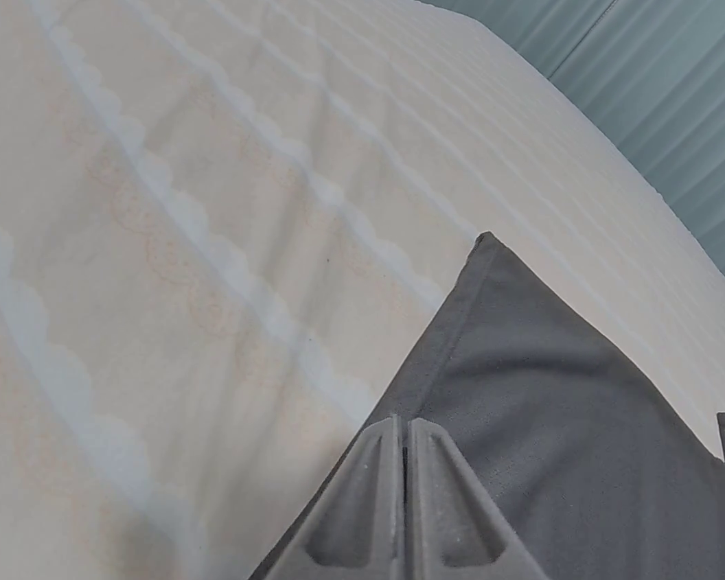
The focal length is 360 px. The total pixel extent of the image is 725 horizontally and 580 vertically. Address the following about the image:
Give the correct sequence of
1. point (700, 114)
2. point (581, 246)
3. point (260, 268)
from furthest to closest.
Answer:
point (700, 114) → point (581, 246) → point (260, 268)

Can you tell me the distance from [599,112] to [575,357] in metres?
1.464

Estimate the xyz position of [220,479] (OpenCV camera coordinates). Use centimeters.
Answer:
(-4.7, 6.2, 10.8)

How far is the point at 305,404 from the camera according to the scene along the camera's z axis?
0.441 feet

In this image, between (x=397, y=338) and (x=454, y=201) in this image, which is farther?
(x=454, y=201)

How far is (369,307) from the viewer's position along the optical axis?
0.171 meters

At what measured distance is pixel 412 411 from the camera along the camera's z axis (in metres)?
0.148

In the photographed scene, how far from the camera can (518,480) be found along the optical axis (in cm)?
15.1

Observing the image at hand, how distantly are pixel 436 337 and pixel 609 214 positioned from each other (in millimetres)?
439

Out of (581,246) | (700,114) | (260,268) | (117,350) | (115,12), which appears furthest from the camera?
(700,114)

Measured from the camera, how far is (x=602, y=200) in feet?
1.515

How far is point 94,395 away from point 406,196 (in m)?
0.198

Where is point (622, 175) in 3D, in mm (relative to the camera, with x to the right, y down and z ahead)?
(627, -268, 694)

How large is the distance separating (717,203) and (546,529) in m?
1.717

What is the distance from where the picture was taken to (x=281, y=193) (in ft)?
0.592

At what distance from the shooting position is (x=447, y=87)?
0.389 metres

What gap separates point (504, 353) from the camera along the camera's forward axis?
0.188 metres

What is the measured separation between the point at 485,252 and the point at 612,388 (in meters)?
0.139

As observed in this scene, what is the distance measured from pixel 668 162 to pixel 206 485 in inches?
67.82

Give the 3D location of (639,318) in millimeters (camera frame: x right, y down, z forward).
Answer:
(288, 38, 309)

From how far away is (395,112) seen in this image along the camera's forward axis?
285 millimetres

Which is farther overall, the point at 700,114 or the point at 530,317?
the point at 700,114

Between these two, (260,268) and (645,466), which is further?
(645,466)
